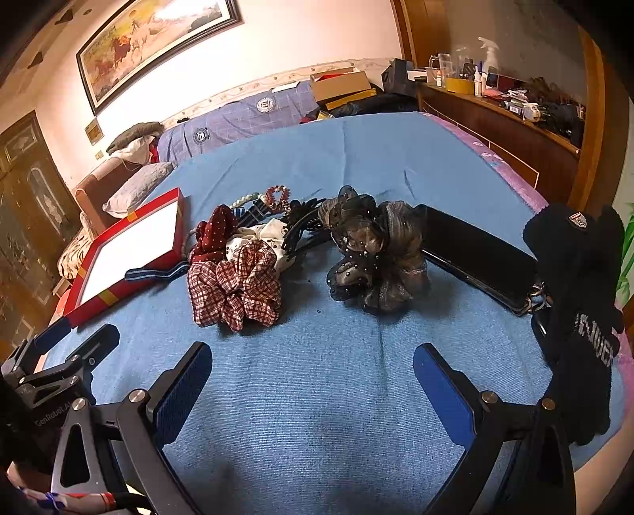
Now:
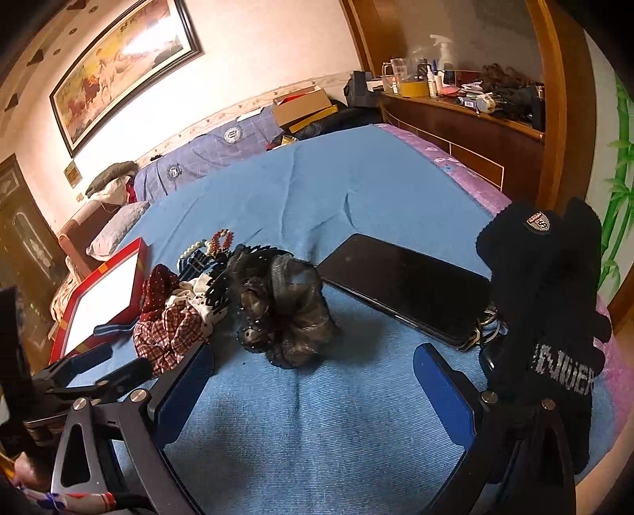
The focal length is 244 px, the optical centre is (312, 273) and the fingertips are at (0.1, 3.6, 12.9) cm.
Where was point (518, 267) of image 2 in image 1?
[561, 254]
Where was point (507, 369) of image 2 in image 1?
[555, 333]
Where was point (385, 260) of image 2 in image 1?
[453, 231]
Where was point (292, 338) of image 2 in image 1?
[391, 281]
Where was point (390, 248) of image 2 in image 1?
[457, 222]
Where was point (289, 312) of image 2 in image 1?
[393, 257]
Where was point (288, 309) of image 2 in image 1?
[395, 253]
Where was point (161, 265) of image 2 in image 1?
[224, 206]
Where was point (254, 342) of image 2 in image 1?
[349, 284]
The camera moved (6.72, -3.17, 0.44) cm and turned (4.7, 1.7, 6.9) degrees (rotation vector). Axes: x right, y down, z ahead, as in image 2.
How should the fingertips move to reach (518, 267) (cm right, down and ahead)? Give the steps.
In image 1: (561, 254)
Lens distortion: too large to triangulate
Depth ≈ 14.9 cm
Right of the camera ≈ 17.3 cm
Down from the camera ≈ -0.5 cm
From the fingertips = (right, down, depth) − fingertips = (17.3, -0.5, 14.9) − (0.1, 3.6, 12.9) = (17.2, -4.1, 2.0) cm
Between the fingers? no
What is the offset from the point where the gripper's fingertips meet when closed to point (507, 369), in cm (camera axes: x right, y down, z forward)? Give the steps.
In image 1: (555, 333)
Lens distortion: too large to triangulate
Depth ≈ 11.6 cm
Right of the camera ≈ 13.2 cm
Down from the camera ≈ 6.6 cm
From the fingertips = (right, down, depth) − fingertips = (13.2, 6.6, 11.6) − (0.1, 3.6, 12.9) = (13.1, 3.0, -1.3) cm
Between the fingers? no
